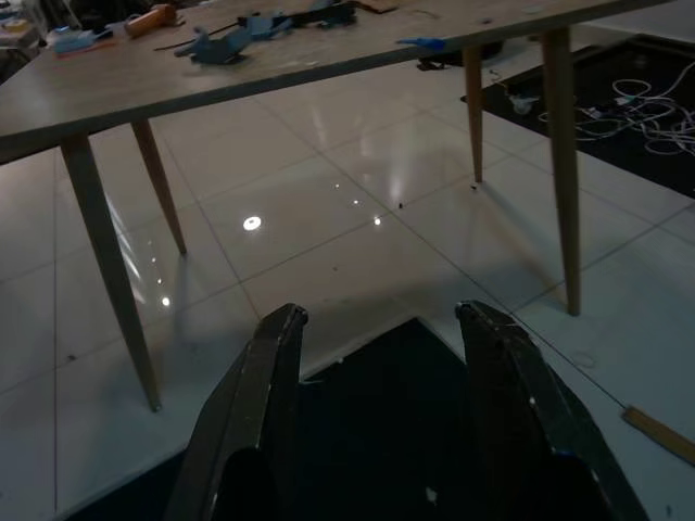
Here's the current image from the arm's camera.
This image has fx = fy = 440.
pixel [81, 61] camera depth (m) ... 0.842
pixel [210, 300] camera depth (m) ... 1.240
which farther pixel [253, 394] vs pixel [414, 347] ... pixel [414, 347]
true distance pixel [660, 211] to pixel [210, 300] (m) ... 1.311
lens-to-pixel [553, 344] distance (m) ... 1.001
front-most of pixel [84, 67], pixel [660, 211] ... pixel [84, 67]
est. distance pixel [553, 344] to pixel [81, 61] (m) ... 1.136
